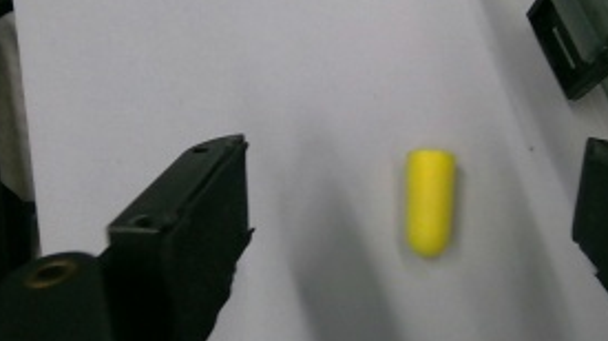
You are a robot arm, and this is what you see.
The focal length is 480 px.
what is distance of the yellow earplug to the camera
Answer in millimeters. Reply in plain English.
From where the picture was taken, the yellow earplug is about 114 millimeters away.
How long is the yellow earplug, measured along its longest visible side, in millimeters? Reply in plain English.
The longest visible dimension of the yellow earplug is 25 millimeters.
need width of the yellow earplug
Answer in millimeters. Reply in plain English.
The estimated width of the yellow earplug is 10 millimeters.
